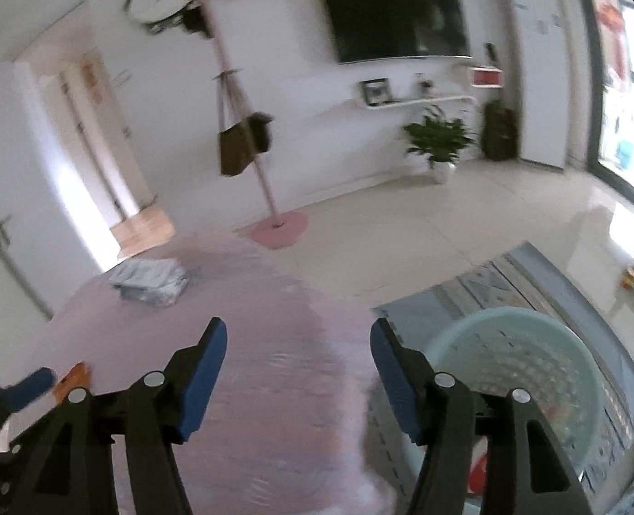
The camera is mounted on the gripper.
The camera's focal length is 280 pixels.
**The spot at pixel (477, 80) — depth, in m?**
1.50 metres.

**How much more distant than the spot at pixel (152, 319) is the spot at pixel (365, 173), in m?**
1.54 metres.

**How far away from the viewer does the spot at pixel (303, 246) sit, in m?**
1.55 metres.

